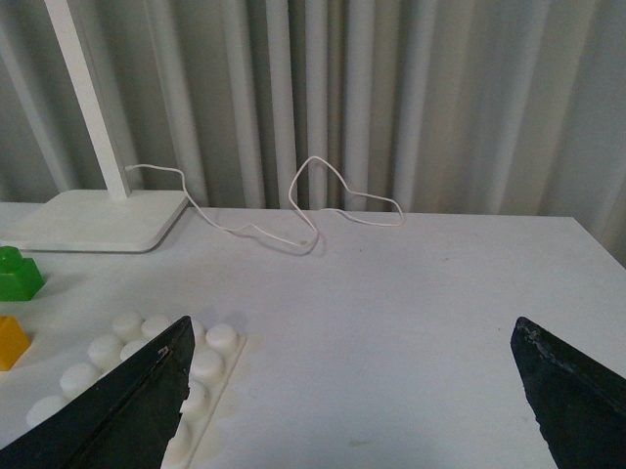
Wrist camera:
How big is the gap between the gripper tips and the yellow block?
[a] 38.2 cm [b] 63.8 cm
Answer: [a]
